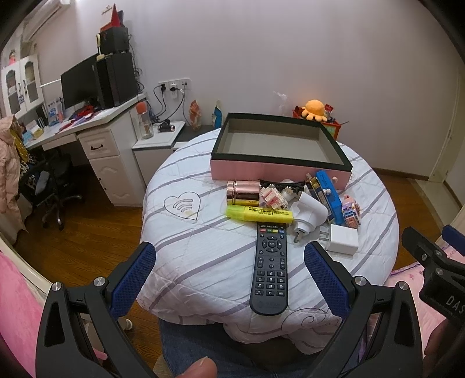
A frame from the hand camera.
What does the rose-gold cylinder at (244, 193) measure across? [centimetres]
5.1 centimeters
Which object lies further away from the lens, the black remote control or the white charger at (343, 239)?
the white charger
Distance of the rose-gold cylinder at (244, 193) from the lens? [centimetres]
27.8 centimeters
